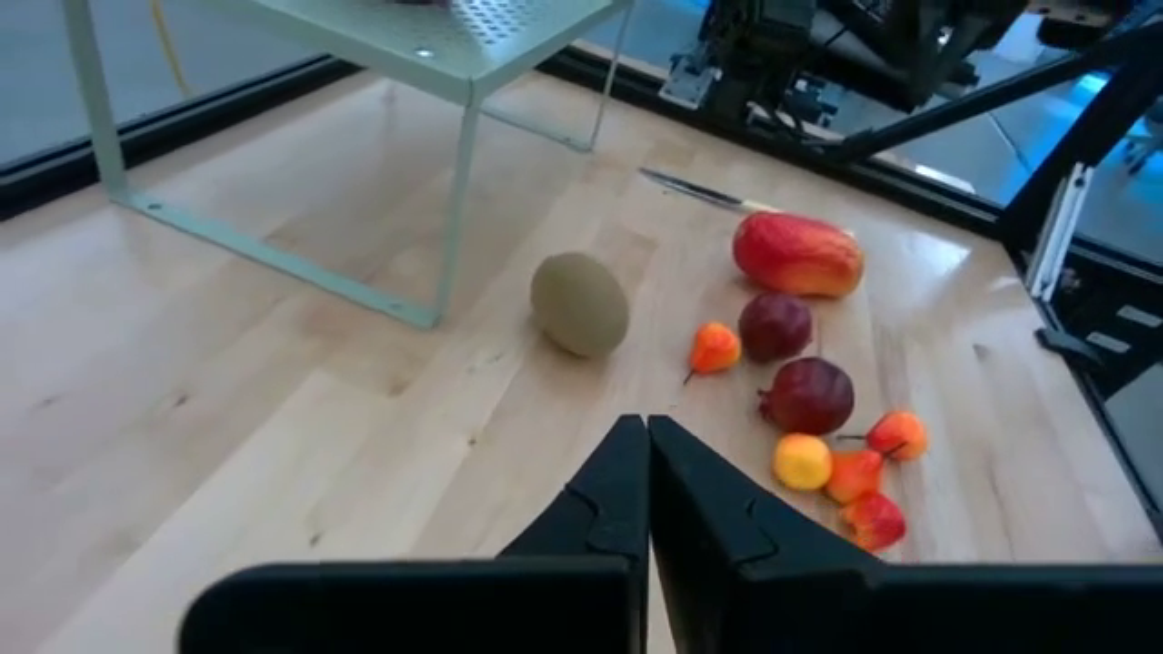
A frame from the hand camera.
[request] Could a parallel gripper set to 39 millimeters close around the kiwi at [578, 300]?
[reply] no
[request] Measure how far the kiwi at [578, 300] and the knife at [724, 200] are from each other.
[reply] approx. 287 millimeters
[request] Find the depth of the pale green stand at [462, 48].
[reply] approx. 283 millimeters
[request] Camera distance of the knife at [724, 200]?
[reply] approx. 572 millimeters
